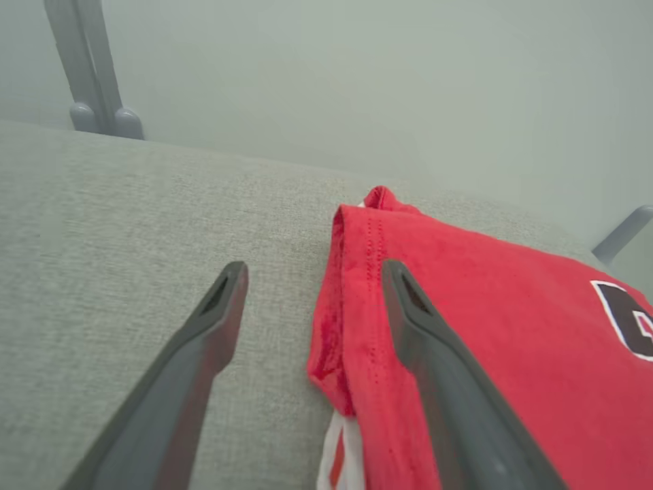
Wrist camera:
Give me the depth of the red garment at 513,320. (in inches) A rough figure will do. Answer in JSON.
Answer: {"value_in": 6}
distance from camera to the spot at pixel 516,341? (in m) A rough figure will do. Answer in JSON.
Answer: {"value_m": 0.15}
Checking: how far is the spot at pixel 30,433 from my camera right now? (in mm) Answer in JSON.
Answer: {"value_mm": 107}
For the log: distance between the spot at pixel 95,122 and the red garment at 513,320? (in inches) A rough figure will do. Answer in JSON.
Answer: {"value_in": 25}
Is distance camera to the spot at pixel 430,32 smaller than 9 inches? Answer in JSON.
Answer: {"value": false}
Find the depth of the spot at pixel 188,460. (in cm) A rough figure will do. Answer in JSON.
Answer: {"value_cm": 7}
